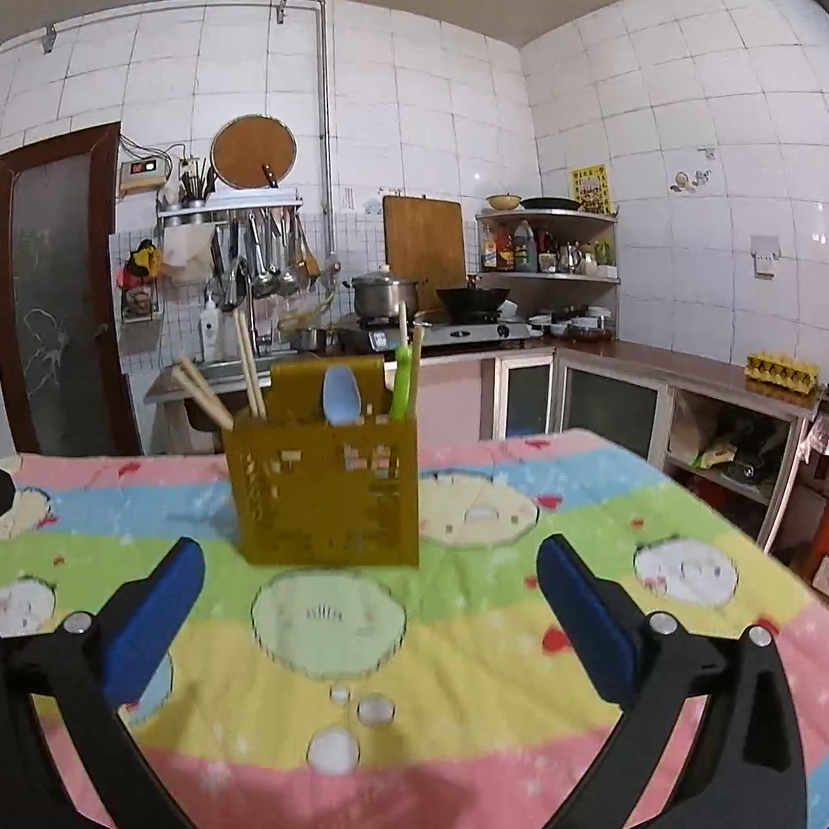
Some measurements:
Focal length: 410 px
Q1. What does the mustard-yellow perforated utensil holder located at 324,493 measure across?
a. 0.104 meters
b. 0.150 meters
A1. b

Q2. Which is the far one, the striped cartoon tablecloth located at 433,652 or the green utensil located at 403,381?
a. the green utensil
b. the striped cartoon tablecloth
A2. a

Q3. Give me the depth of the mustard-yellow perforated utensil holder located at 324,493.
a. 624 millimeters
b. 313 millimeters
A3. b

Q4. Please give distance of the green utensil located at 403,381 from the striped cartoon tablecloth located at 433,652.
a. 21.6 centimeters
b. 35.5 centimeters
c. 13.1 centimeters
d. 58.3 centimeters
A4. a

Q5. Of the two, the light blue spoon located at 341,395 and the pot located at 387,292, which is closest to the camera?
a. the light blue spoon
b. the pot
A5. a

